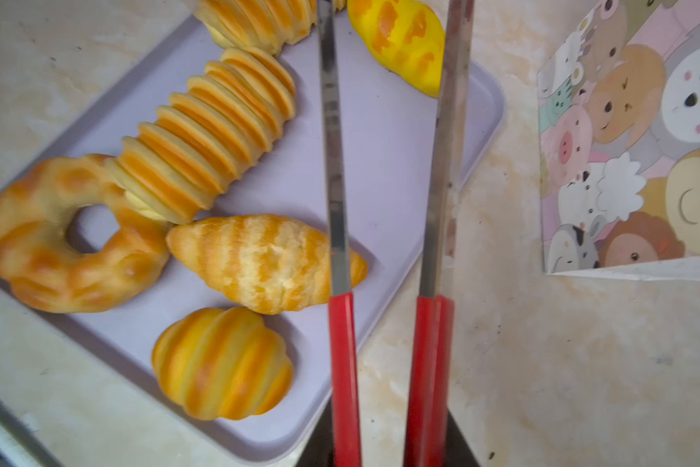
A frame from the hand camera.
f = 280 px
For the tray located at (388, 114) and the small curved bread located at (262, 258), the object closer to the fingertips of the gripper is the small curved bread.
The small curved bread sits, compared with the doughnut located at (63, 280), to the right in the photo.
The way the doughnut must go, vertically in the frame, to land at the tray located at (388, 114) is up.
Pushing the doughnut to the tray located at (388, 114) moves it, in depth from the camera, farther
